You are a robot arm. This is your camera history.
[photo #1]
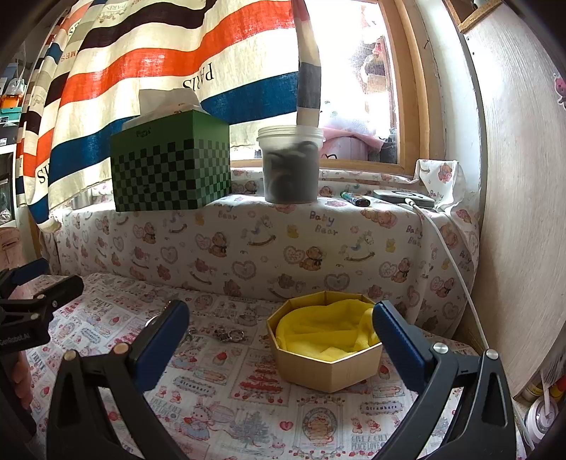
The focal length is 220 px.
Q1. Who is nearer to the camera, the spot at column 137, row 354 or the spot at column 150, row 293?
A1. the spot at column 137, row 354

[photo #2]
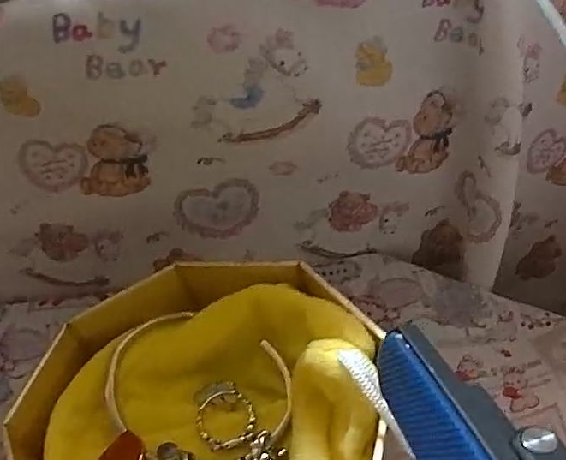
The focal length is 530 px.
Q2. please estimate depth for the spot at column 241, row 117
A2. 18.7 centimetres

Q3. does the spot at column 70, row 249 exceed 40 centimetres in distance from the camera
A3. no

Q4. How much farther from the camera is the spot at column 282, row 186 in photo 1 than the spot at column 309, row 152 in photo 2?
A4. 7.5 centimetres

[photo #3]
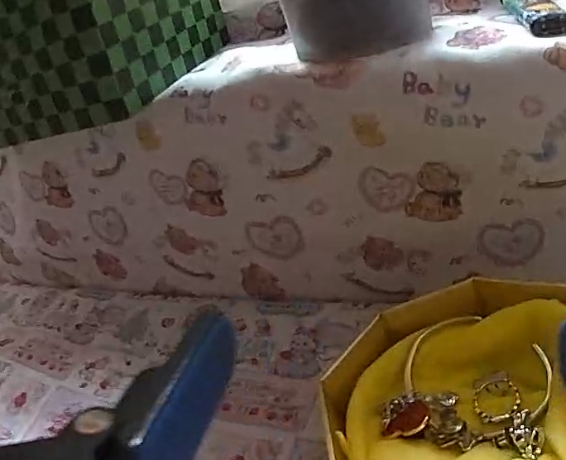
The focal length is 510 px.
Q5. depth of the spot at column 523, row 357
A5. 20.0 centimetres

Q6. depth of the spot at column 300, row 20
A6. 24.1 centimetres

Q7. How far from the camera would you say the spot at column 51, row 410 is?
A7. 29.1 centimetres

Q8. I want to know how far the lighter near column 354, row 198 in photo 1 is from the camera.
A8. 27.8 centimetres

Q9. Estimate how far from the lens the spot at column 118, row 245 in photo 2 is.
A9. 22.7 centimetres

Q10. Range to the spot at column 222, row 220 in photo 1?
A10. 28.8 centimetres

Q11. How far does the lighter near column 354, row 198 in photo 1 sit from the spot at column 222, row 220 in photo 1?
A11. 18.3 centimetres

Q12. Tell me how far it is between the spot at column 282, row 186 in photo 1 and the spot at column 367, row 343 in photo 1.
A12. 21.3 centimetres

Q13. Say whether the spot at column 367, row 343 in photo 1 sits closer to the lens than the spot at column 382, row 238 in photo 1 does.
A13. yes

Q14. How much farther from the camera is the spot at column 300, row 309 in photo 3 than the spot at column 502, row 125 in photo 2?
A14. 11.6 centimetres

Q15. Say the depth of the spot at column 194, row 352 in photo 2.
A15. 18.5 centimetres

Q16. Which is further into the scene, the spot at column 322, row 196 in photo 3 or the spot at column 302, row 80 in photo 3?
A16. the spot at column 322, row 196 in photo 3

